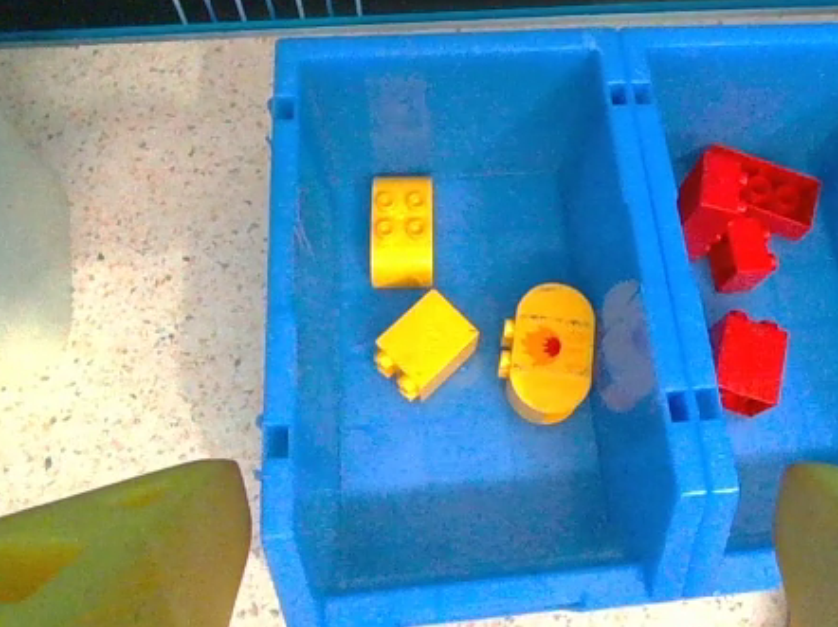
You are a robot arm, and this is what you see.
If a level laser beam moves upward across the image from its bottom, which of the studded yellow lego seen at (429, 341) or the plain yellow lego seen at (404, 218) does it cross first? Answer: the studded yellow lego
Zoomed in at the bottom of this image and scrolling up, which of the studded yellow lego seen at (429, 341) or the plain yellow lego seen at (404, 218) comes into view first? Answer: the studded yellow lego
